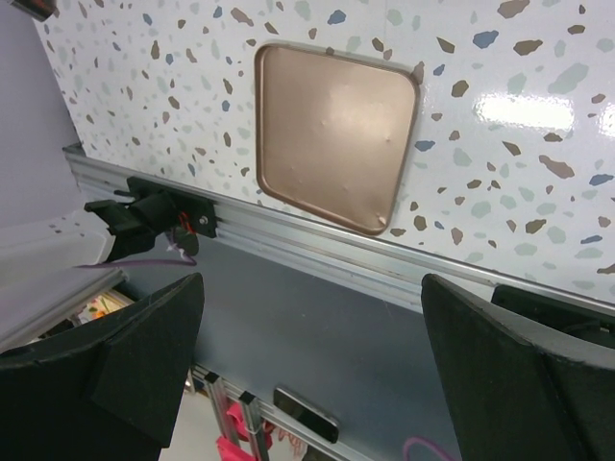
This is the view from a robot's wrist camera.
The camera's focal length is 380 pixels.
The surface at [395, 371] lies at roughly 56cm from the camera.
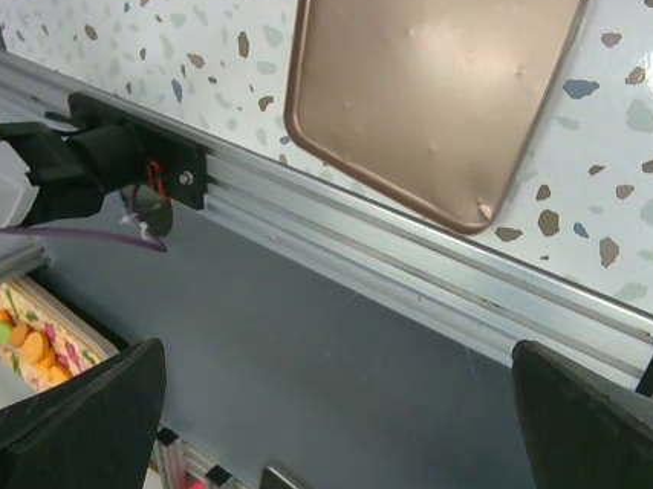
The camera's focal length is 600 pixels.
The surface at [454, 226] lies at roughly 43cm from the camera.
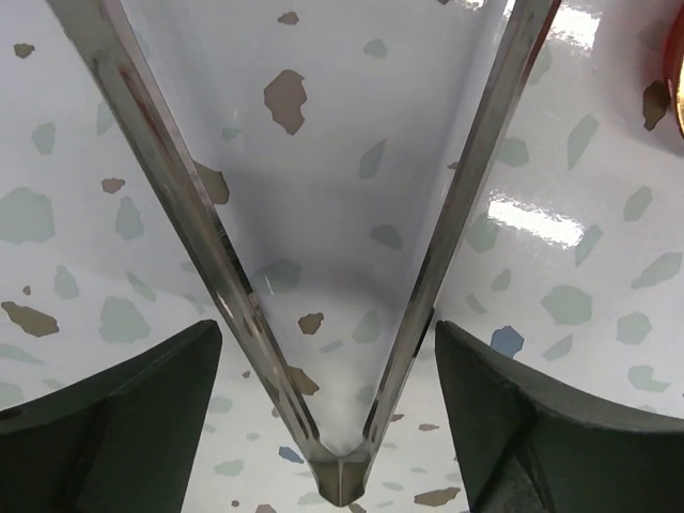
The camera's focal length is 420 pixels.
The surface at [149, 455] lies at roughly 9cm from the camera.
